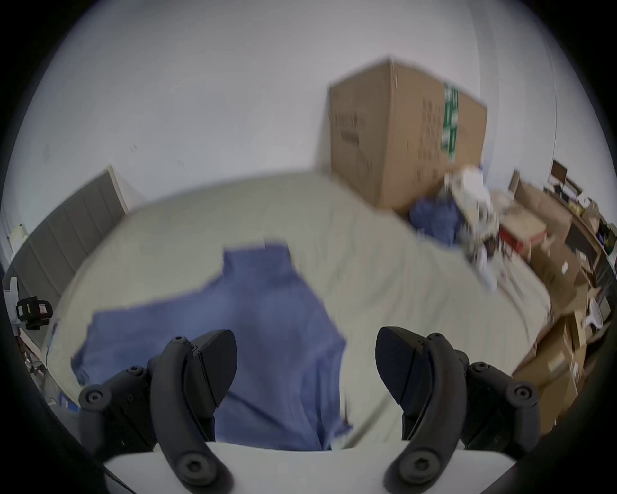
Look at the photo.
Report the point-to-point distance between the spot at pixel [286, 232] and the spot at pixel [224, 170]. Measure in cm. Round it. Answer in JSON. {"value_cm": 75}
Going by depth from the camera, is the spot at pixel [286, 232] the nearer one relative to the spot at pixel [249, 290]? Answer in JSON. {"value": false}
Which is closest to the camera between the spot at pixel [369, 337] and the spot at pixel [323, 150]? Answer in JSON. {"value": "spot at pixel [369, 337]"}
Is the spot at pixel [224, 170] more than 50 centimeters from where the picture was taken? Answer in JSON. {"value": true}
